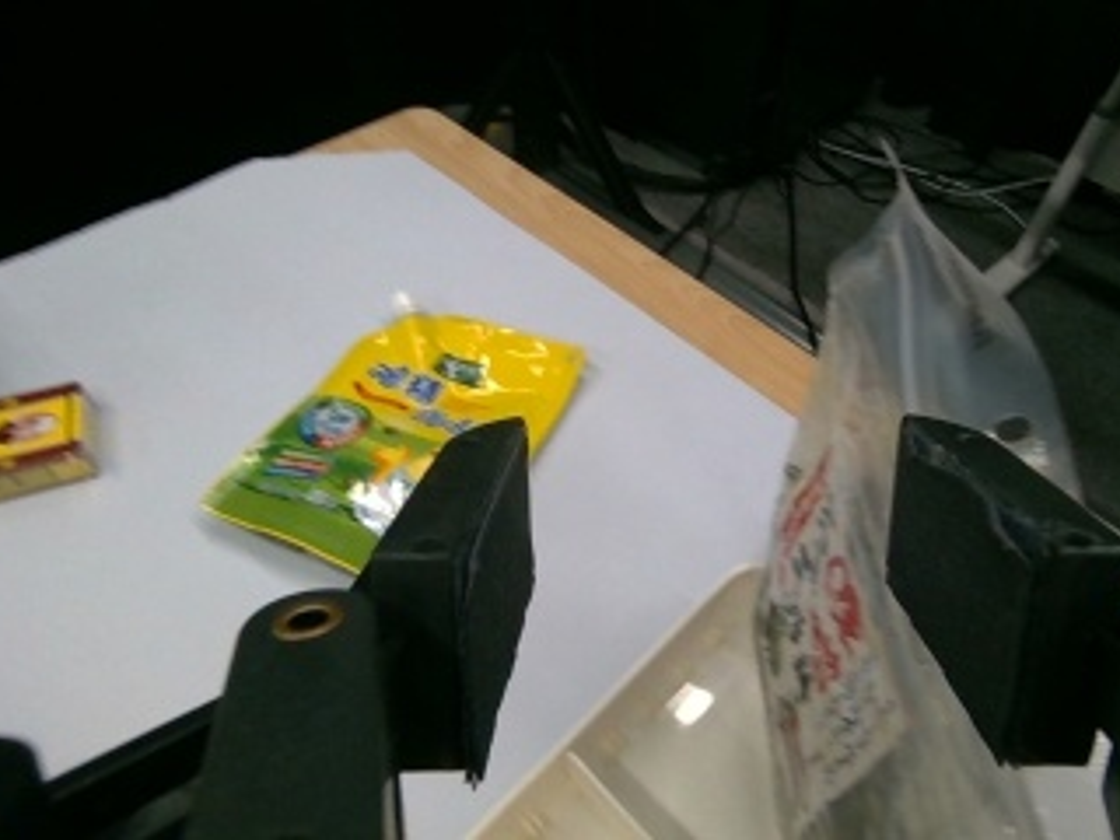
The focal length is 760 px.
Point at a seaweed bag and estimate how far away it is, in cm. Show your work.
Position in the image: (442, 376)
Edges: (249, 528), (534, 337)
Apparent span = √((534 - 249)² + (528 - 337)²) = 343 px
Real span ≈ 21.2 cm
Distance from the camera = focal length × real span / apparent span = 760 × 21.2 / 343 = 47.0 cm
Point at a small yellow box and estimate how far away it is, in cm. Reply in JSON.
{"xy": [1, 446], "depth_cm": 42.5}
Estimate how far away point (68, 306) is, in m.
0.528
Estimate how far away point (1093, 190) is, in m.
1.990
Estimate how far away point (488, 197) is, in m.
0.663
